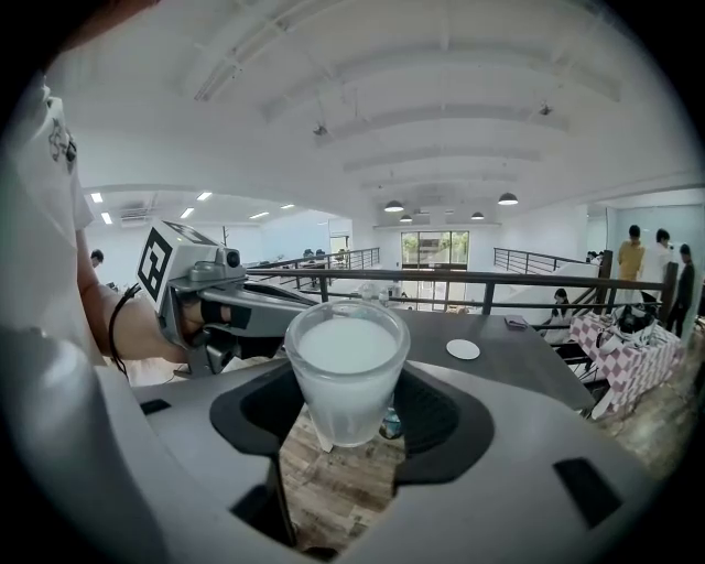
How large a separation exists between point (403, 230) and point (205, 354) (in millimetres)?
8588

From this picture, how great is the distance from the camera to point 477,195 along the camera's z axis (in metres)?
5.419

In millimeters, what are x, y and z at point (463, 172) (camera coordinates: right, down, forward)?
(3567, -3481, 4229)

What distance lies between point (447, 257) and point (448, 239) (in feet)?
2.830

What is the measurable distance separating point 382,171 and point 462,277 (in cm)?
512.2

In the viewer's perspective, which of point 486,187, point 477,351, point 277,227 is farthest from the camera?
point 277,227

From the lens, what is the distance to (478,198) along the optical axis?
5.650m

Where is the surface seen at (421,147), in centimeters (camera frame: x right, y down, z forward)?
(180.3, -349.0, 349.1)

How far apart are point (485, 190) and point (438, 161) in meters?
2.583

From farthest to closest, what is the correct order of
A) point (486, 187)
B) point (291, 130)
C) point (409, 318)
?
point (486, 187), point (291, 130), point (409, 318)

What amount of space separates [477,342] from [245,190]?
3472 mm

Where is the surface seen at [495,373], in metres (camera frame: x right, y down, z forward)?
(0.589, 0.387, 0.508)

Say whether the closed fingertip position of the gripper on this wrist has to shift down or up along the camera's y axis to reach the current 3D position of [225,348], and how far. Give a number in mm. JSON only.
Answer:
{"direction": "down", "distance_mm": 21}

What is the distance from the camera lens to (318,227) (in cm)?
661.3

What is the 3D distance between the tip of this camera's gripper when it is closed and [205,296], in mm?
147

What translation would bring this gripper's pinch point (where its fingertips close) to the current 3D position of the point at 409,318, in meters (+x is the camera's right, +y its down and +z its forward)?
(0.395, 0.211, 0.983)

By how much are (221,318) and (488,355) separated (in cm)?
96.6

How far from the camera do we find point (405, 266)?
8345mm

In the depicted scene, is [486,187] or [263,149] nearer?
[263,149]

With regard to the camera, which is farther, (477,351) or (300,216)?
(300,216)

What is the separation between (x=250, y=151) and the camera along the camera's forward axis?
211.1 cm

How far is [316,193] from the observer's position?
394.3cm

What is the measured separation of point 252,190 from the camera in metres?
2.452

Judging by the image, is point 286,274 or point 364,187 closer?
point 286,274

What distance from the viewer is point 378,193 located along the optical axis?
623.4 cm

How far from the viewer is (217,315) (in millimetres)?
138

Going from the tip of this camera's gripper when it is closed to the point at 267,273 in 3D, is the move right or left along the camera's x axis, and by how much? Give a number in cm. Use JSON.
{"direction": "left", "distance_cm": 110.3}
